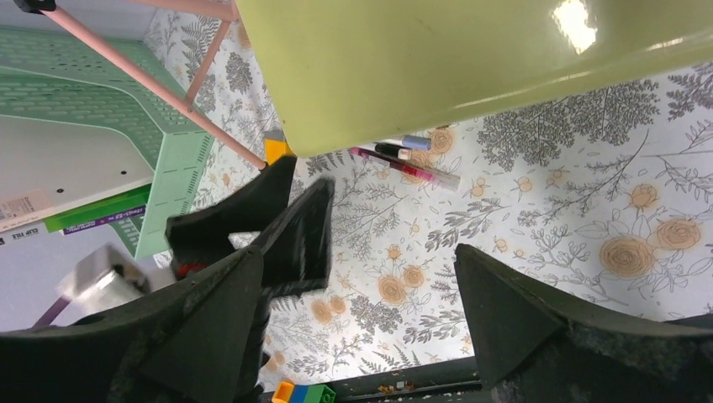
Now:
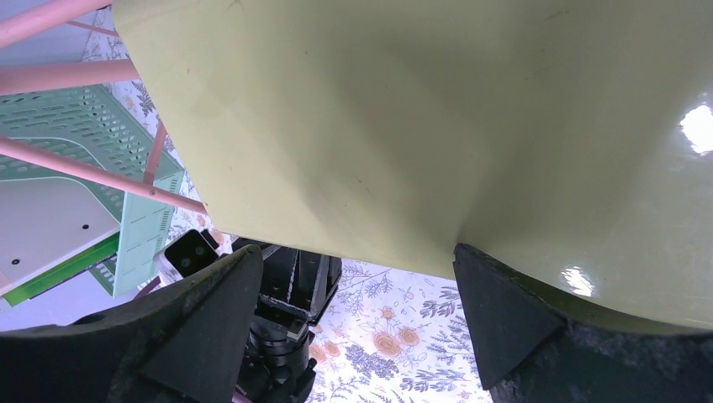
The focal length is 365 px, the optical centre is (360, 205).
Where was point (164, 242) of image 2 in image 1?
[189, 208]
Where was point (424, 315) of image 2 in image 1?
[429, 248]
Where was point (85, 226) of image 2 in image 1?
[123, 172]
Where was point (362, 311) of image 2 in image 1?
[369, 255]
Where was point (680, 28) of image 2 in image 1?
out of view
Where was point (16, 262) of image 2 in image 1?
[60, 191]
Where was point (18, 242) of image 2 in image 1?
[64, 175]
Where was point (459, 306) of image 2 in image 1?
[463, 233]
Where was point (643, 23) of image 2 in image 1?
out of view
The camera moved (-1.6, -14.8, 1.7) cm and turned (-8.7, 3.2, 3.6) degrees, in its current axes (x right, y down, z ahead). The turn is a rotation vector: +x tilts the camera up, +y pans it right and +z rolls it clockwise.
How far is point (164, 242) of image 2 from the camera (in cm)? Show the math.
Same point in image 1: (189, 208)
Lens distortion: small
Corrected for the turn = (189, 208) rotated by (8.7, -3.2, -3.6) degrees = (161, 163)
Shift in y = 163 − 242 = -79 px
Pixels from centre = 163 − 205 = -42 px
Depth = (focal length × move down − pixels from centre × move ahead) ÷ shift = (365 × (-14.8) − (-42) × 1.7) ÷ (-79) = (-5402 − (-71.4)) ÷ (-79) = -5330.6 ÷ (-79) = 67.5 cm
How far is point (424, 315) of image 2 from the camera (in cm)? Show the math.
Same point in image 1: (429, 248)
Lens distortion: small
Corrected for the turn = (429, 248) rotated by (8.7, -3.2, -3.6) degrees = (409, 189)
Shift in y = 189 − 315 = -126 px
Pixels from centre = 189 − 205 = -16 px
Depth = (focal length × move down − pixels from centre × move ahead) ÷ shift = (365 × (-14.8) − (-16) × 1.7) ÷ (-126) = (-5402 − (-27.2)) ÷ (-126) = -5374.8 ÷ (-126) = 42.7 cm
